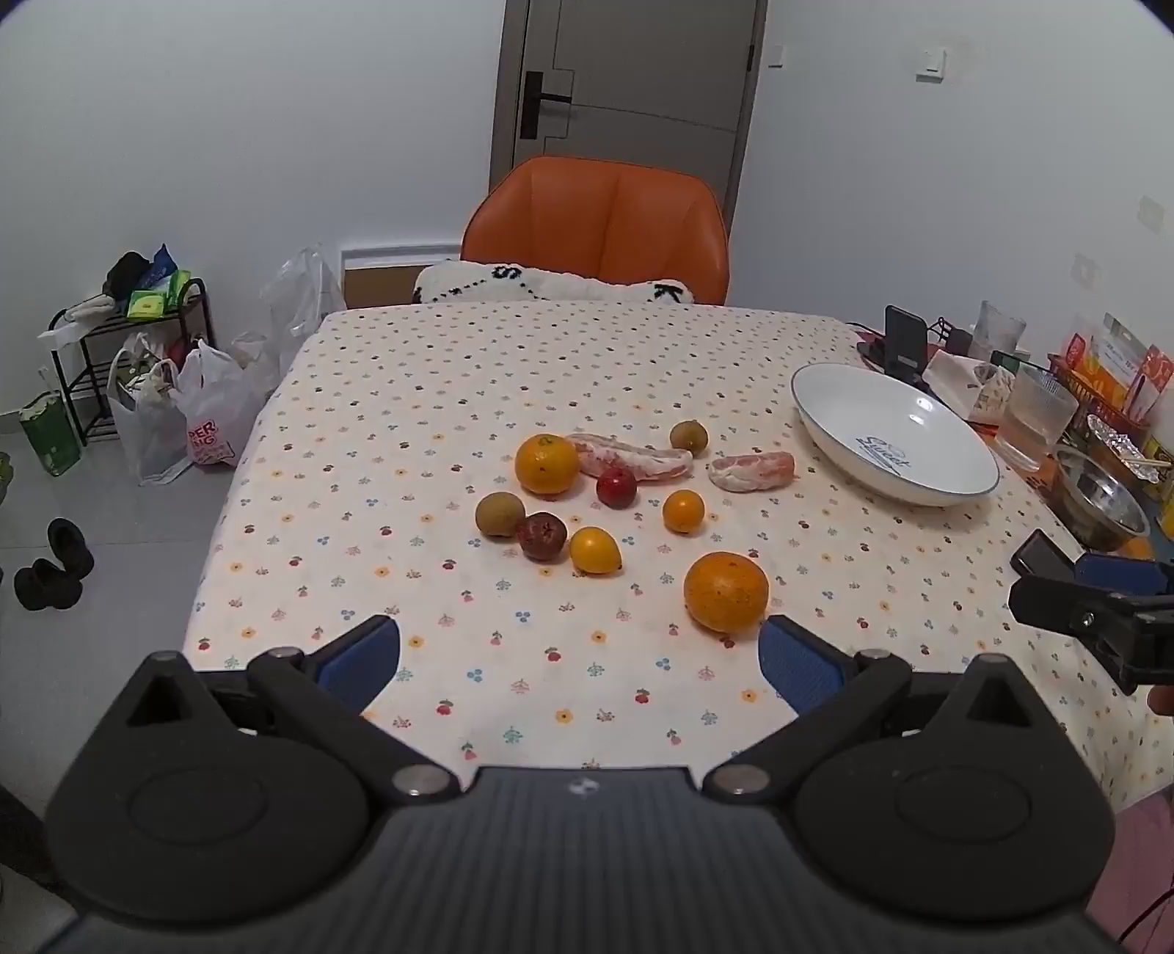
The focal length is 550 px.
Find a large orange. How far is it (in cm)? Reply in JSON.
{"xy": [725, 591], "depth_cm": 25.2}
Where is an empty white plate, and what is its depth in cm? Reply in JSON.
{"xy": [897, 434], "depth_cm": 45.5}
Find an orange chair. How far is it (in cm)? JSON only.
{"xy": [599, 228], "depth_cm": 92.0}
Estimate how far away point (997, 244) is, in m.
0.800
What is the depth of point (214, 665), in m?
0.210
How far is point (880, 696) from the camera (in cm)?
7.6
